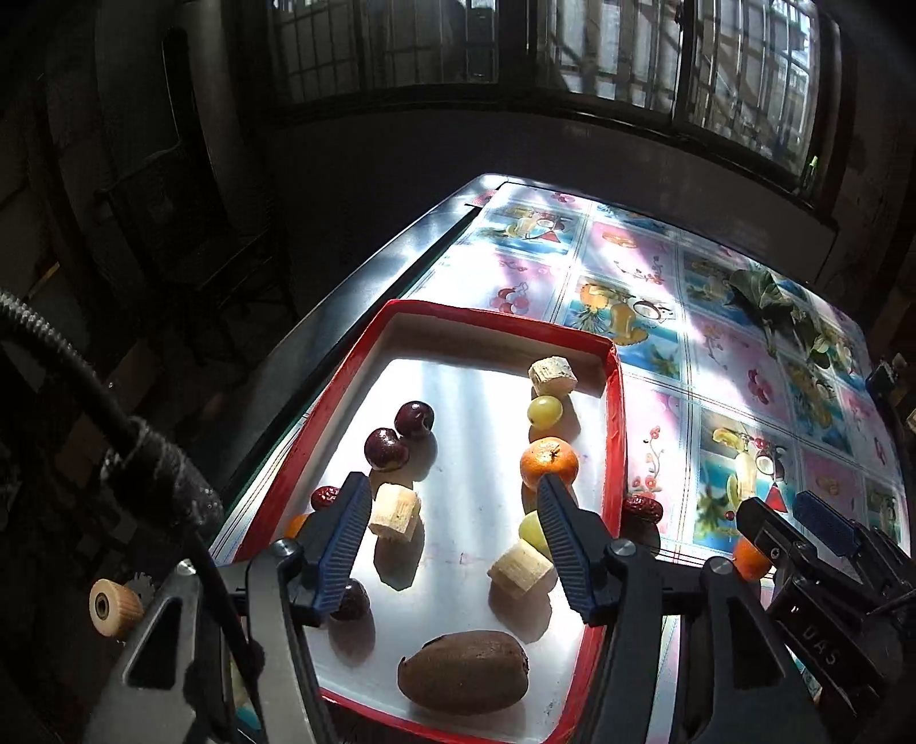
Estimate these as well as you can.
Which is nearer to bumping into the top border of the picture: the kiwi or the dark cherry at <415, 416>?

The dark cherry.

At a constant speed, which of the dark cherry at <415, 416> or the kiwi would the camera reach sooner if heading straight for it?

The kiwi.

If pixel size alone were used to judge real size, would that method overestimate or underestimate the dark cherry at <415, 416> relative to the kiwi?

Underestimate.

